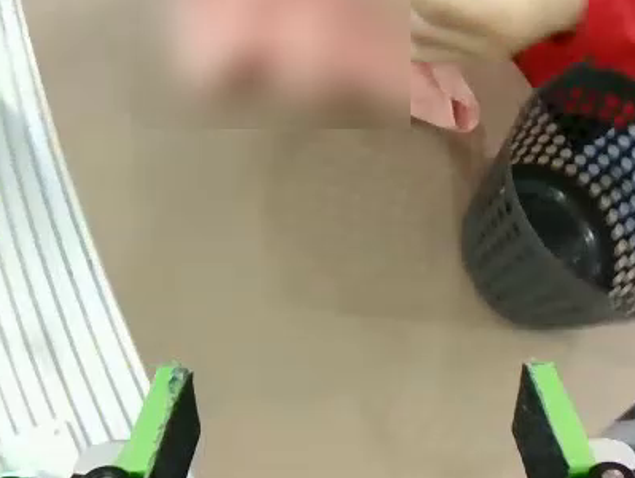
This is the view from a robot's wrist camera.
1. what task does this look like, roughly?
Possibly handling a mesh bin; not certain
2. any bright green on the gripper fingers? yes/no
Yes, on both fingers.
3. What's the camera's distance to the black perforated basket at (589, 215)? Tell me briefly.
Maybe 66.8 centimetres.
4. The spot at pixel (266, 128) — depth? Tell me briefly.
Close to 66.6 centimetres.
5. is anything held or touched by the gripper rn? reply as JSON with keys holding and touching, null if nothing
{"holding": null, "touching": null}
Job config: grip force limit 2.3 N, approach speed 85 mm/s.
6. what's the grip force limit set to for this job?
The grip force limit is 2.3 N.
